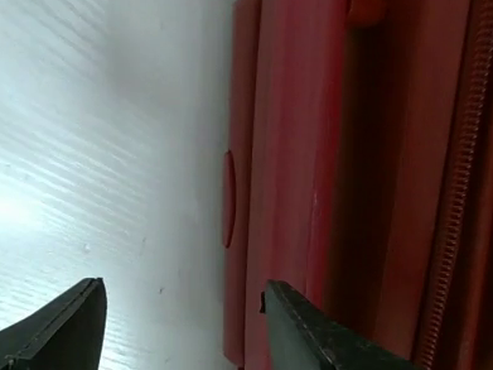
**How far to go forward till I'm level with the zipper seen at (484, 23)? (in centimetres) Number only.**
3.1

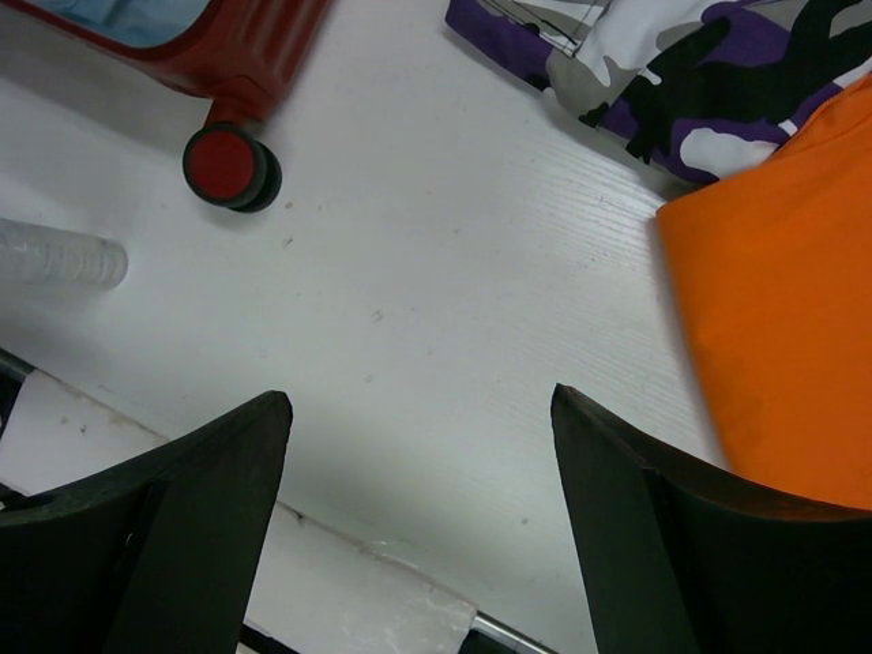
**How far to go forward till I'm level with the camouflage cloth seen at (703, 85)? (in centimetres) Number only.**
22.2

